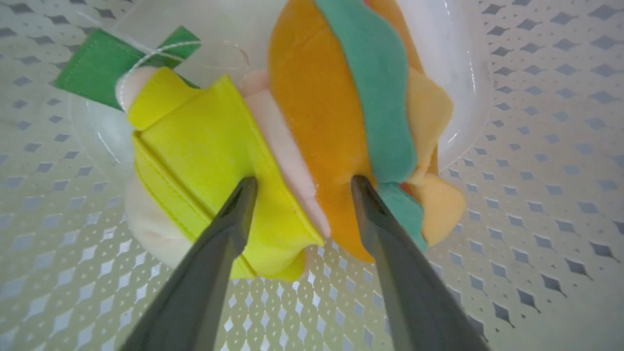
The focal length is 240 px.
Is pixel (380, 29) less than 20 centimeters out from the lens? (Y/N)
Y

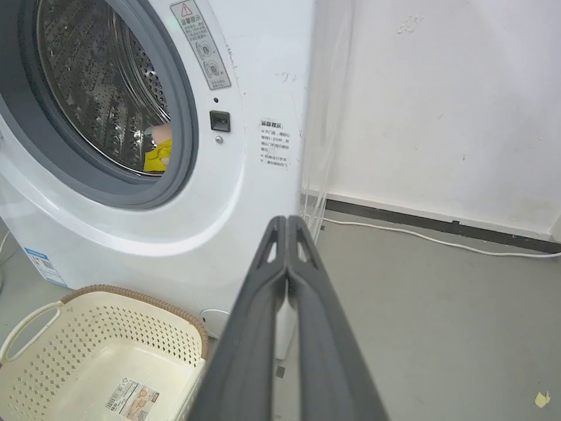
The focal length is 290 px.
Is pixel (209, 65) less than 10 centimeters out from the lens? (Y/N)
N

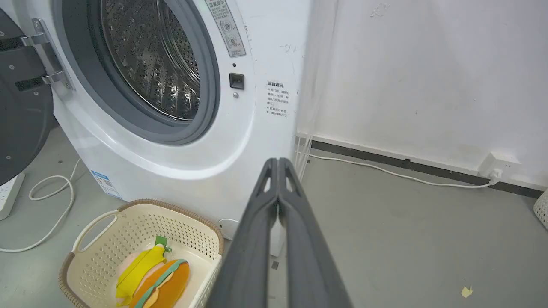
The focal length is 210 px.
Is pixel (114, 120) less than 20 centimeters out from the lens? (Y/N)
N

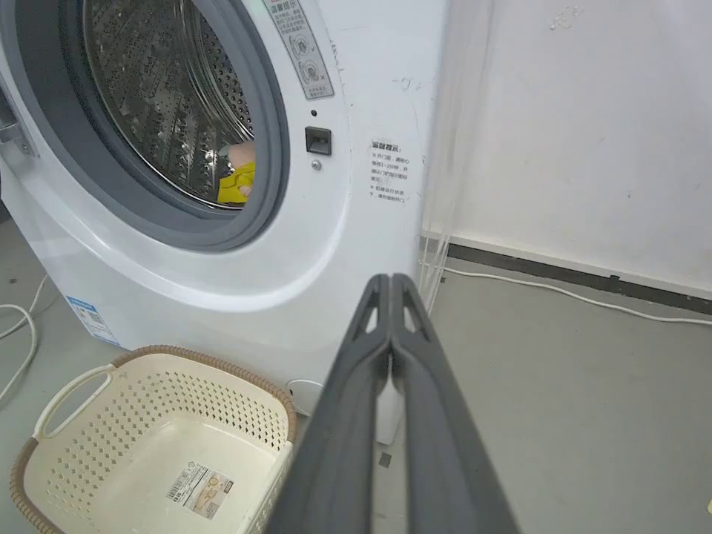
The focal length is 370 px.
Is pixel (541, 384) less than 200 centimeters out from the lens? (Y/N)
Y

